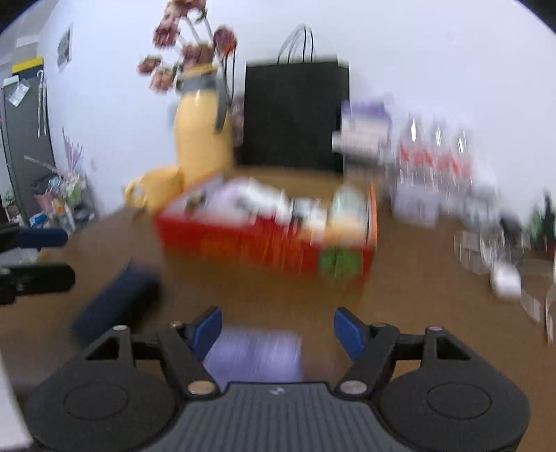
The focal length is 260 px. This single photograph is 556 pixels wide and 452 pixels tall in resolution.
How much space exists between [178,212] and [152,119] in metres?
0.75

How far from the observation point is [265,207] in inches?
17.65

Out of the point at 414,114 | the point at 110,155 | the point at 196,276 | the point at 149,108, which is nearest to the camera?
the point at 196,276

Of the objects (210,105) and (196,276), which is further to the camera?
(210,105)

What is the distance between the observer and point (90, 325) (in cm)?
22.6

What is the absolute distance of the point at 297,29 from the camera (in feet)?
1.58

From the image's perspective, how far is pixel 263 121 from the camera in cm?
56.9

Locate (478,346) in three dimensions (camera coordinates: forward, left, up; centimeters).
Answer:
(22.1, -23.4, -11.2)

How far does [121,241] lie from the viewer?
0.42m

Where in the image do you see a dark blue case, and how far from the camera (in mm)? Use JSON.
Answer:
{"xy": [115, 306], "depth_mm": 251}

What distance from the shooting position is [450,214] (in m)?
0.52

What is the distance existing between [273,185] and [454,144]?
42.5cm

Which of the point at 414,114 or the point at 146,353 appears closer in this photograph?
the point at 146,353

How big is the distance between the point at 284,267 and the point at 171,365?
274 millimetres

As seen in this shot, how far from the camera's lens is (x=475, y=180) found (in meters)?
0.44

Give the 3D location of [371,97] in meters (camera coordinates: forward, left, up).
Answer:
(0.506, -0.219, 0.363)

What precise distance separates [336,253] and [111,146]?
1.39m

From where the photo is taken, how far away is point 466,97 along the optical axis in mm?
389

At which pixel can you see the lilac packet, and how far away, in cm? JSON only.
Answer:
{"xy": [253, 354], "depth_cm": 23.2}
